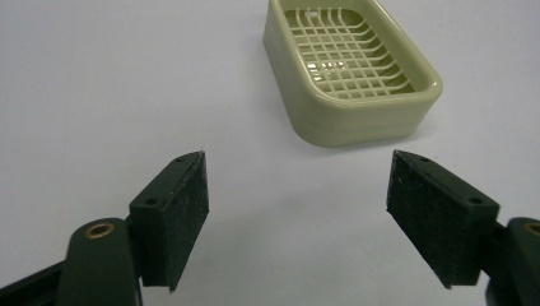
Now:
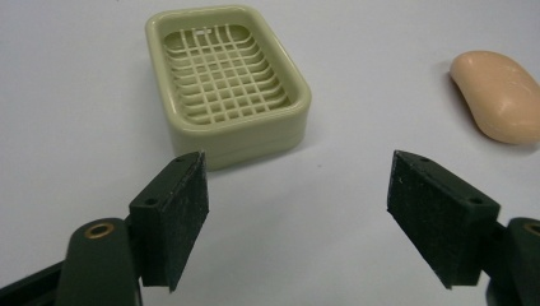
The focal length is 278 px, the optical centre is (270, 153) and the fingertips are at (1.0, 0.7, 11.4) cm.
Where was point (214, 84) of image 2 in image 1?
[333, 64]
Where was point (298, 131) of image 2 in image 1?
[419, 120]
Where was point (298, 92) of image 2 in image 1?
[427, 79]
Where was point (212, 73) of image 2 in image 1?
[329, 53]
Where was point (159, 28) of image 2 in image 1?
[281, 3]
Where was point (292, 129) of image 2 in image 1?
[413, 116]
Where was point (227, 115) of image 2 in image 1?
[350, 94]
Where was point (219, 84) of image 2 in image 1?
[338, 65]
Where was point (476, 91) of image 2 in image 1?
out of view
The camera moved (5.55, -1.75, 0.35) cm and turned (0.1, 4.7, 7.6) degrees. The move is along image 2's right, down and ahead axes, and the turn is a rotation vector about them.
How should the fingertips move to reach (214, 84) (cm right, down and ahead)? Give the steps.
In image 1: (333, 64)
Lens distortion: small
Corrected for the turn = (333, 64) rotated by (-0.1, -4.7, -7.6) degrees = (297, 60)
Shift in x = 297 − 214 = 83 px
Pixels from centre = 297 − 270 = 27 px
Depth = (focal length × move right − pixels from centre × move ahead) / shift = (278 × 5.55 − 27 × 0.35) / 83 = (1542.9 − 9.45) / 83 = 1533.45 / 83 = 18.5 cm
Right of the camera = (x − centre x) × depth / focal length = (214 − 270) × 18.5 / 278 = -3.7 cm
Down from the camera = (y − centre y) × depth / focal length = (84 − 153) × 18.5 / 278 = -4.6 cm
From the fingertips = (right, down, depth) − fingertips = (-3.7, -4.6, 18.5) − (1.0, 0.7, 11.4) = (-4.7, -5.3, 7.1) cm
Would the fingertips close on that exact spot? no
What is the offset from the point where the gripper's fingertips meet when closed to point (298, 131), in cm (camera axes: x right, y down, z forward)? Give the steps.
In image 1: (419, 120)
Lens distortion: small
Corrected for the turn = (419, 120) rotated by (-0.1, -4.7, -7.6) degrees = (386, 105)
Shift in x = 386 − 298 = 88 px
Pixels from centre = 386 − 270 = 116 px
Depth = (focal length × move right − pixels from centre × move ahead) / shift = (278 × 5.55 − 116 × 0.35) / 88 = (1542.9 − 40.6) / 88 = 1502.3 / 88 = 17.1 cm
Right of the camera = (x − centre x) × depth / focal length = (298 − 270) × 17.1 / 278 = 1.7 cm
Down from the camera = (y − centre y) × depth / focal length = (131 − 153) × 17.1 / 278 = -1.4 cm
From the fingertips = (right, down, depth) − fingertips = (1.7, -1.4, 17.1) − (1.0, 0.7, 11.4) = (0.7, -2.1, 5.7) cm
Would the fingertips close on that exact spot? no
